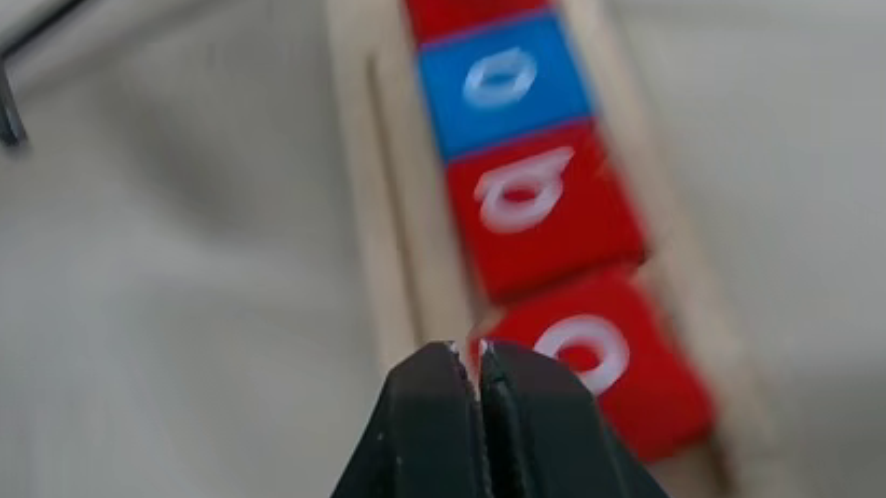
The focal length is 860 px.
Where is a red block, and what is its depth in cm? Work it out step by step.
Position in the image: (596, 322)
Opposite edges: (542, 296), (651, 459)
Span in the image = sqrt((651 - 542)^2 + (459 - 296)^2) = 196 px
Actual span ≈ 3.2 cm
Distance = focal length * actual span / span in the image = 860 * 3.2 / 196 = 14.0 cm
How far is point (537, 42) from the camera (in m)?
0.176
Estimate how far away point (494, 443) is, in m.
0.077
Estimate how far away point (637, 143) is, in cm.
18.0
